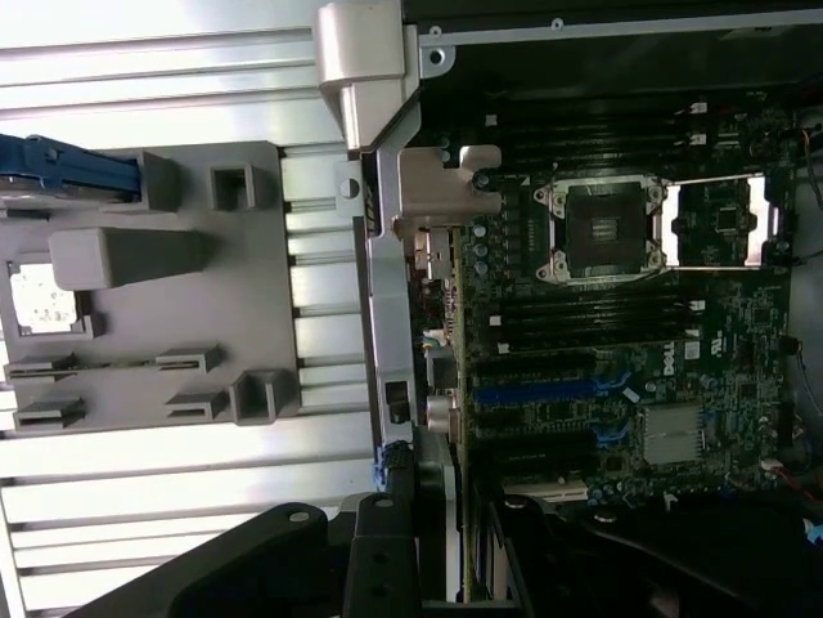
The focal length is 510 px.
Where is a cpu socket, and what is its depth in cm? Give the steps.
Location: (605, 219)
Opposite edges: (548, 231), (661, 227)
Apparent size = √((661 − 548)² + (231 − 227)²) = 113 px
Real size ≈ 8.2 cm
Distance = focal length × real size ÷ apparent size = 510 × 8.2 ÷ 113 = 37.0 cm
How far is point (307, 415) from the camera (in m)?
0.400
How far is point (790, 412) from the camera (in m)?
0.392
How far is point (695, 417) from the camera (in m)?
0.387
